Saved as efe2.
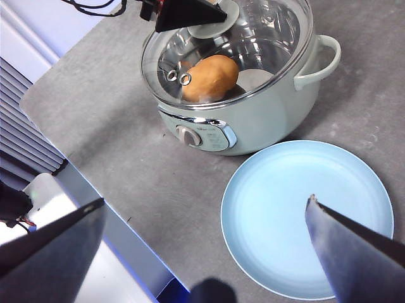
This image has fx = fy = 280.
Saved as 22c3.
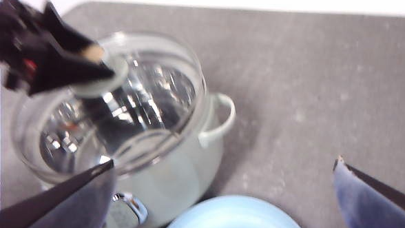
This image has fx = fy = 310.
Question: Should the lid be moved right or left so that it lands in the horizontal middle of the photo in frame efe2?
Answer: left

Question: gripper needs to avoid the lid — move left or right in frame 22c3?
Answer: right

